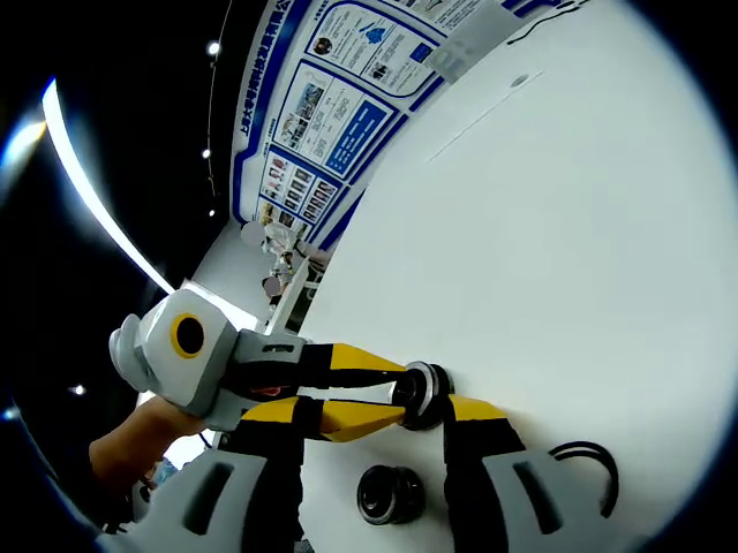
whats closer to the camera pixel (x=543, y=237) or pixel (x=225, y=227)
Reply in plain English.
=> Pixel (x=543, y=237) is closest.
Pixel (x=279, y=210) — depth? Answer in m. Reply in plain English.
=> I'd estimate 3.413 m.
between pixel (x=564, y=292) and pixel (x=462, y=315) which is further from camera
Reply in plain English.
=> Farther: pixel (x=462, y=315)
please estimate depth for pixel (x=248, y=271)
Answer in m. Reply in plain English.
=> About 3.919 m.
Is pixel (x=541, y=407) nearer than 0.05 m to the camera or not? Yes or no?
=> No.
